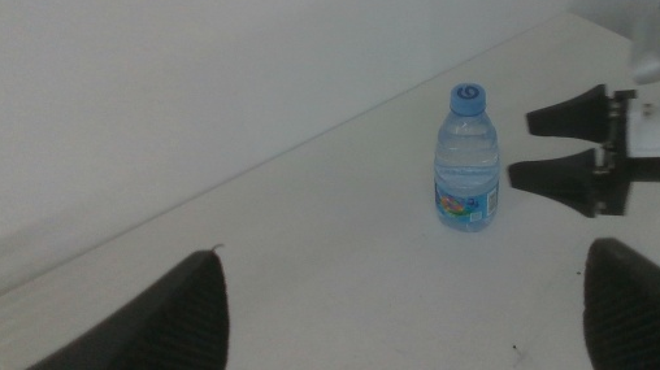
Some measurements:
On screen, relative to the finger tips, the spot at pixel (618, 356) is lower.
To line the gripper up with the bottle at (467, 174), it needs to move 6.9 centimeters to the right.
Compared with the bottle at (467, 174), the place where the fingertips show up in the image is lower.
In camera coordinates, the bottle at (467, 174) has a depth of 53.5 centimeters.
